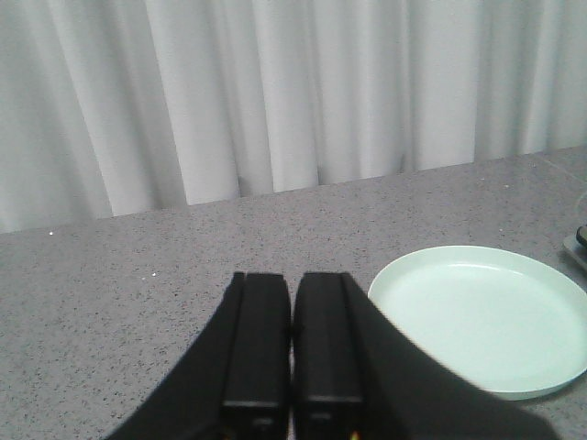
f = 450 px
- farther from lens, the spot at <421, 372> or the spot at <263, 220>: spot at <263, 220>
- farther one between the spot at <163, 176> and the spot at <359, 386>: spot at <163, 176>
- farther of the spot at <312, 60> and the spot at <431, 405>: spot at <312, 60>
